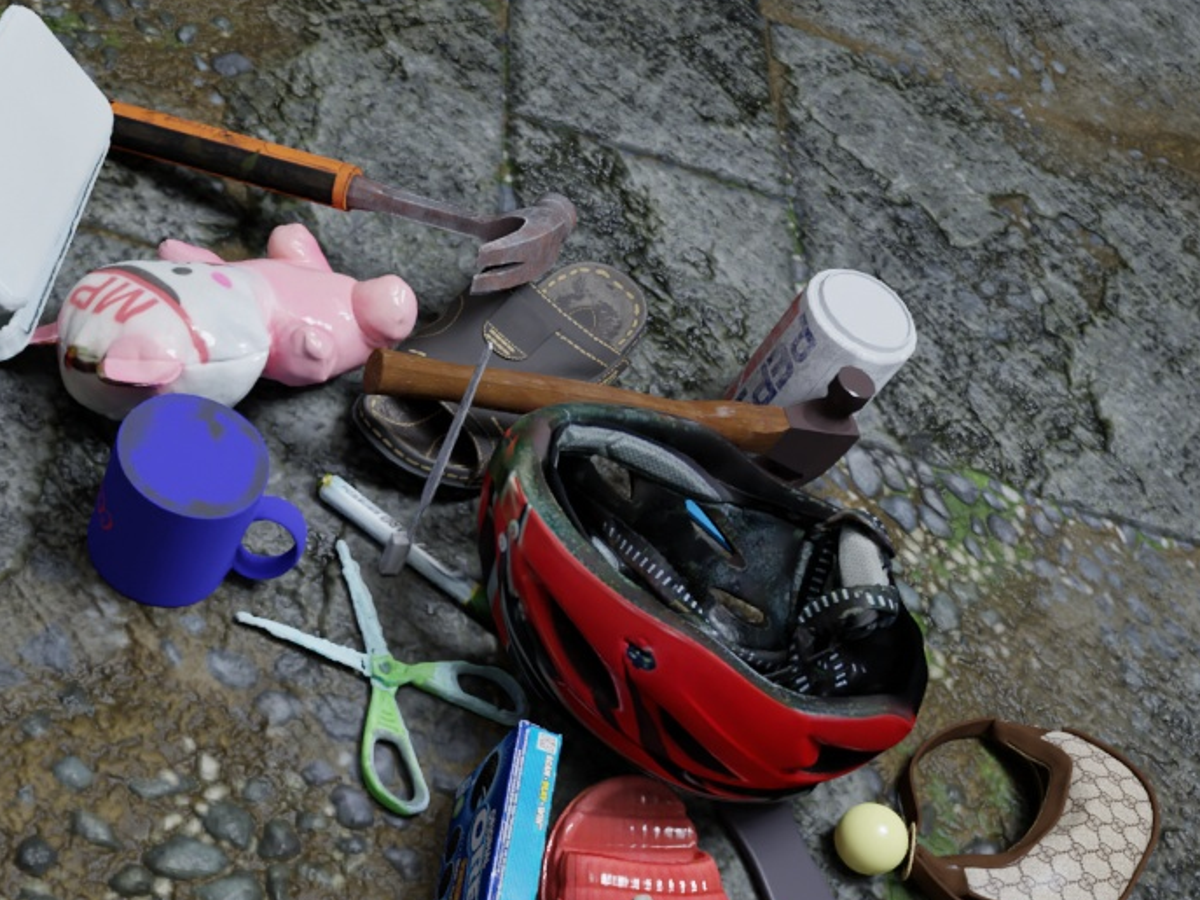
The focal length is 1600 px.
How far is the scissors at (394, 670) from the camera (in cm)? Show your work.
Opposite edges: (250, 613), (407, 816)
Real span across the line of sight ≈ 14.1 cm
Span in pixels = √((407 − 250)² + (816 − 613)²) = 257 px
Distance = focal length × real span ÷ span in pixels = 1600 × 14.1 ÷ 257 = 87.8 cm
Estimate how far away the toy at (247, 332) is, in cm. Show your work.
Opposite edges: (31, 342), (415, 293)
Real span across the line of sight ≈ 22.2 cm
Span in pixels = √((415 − 31)² + (342 − 293)²) = 387 px
Distance = focal length × real span ÷ span in pixels = 1600 × 22.2 ÷ 387 = 91.8 cm
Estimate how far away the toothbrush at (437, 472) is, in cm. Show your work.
Opposite edges: (492, 352), (384, 576)
Real span across the line of sight ≈ 13.2 cm
Span in pixels = √((492 − 384)² + (576 − 352)²) = 249 px
Distance = focal length × real span ÷ span in pixels = 1600 × 13.2 ÷ 249 = 84.8 cm
